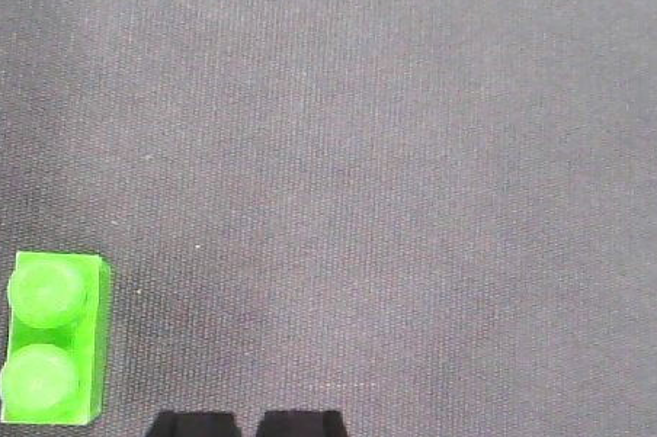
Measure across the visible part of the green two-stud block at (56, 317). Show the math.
Physical size ≈ 5.9 cm
Opposite edges: (48, 425), (61, 252)
Size in pixels = √((61 - 48)² + (425 - 252)²) = 173 px
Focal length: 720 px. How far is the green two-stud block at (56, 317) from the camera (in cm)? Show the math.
Distance from the camera = focal length · physical size / size in pixels = 720 · 5.9 / 173 = 24.6 cm
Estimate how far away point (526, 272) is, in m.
0.308
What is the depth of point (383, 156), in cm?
30.7
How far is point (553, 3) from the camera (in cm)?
32.8
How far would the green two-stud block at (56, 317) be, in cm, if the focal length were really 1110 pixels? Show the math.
Distance from the camera = focal length · physical size / size in pixels = 1110 · 5.9 / 173 = 37.9 cm
